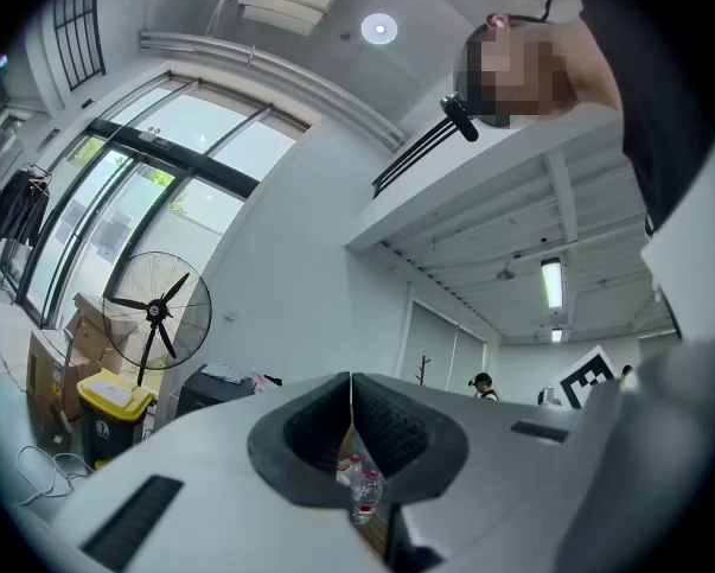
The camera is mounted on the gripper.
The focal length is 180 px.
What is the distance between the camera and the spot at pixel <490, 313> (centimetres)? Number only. 392.4
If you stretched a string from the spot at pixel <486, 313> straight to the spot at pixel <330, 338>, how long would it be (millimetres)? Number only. 4023
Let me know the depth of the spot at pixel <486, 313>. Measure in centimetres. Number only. 397.0
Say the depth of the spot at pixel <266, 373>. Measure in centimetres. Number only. 169.5
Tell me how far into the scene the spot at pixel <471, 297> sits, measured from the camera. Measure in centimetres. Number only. 345.7
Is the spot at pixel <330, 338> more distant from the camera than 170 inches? No.
